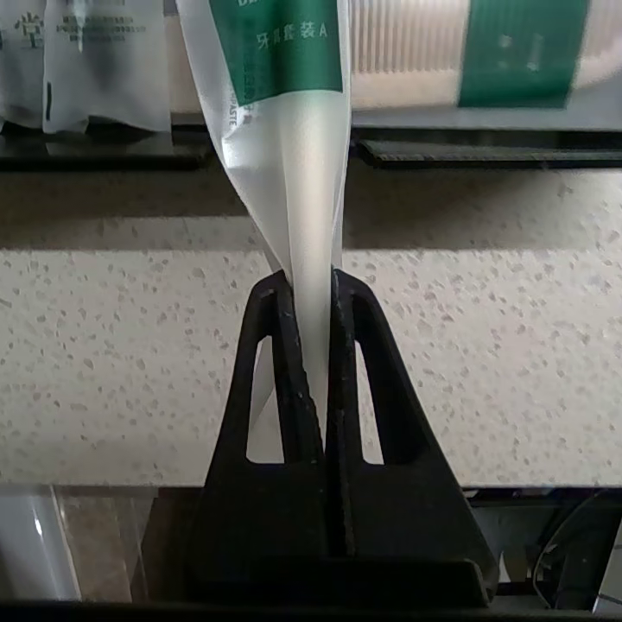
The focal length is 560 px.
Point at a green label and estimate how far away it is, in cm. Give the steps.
Position in the image: (280, 33)
Endpoints: (224, 53), (338, 43)
Apparent size = sqrt((338 - 224)^2 + (53 - 43)^2) = 114 px
Real size ≈ 2.5 cm
Distance = focal length * real size / apparent size = 560 * 2.5 / 114 = 12.3 cm
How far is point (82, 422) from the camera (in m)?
0.242
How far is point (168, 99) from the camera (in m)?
0.161
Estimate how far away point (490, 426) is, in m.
0.241
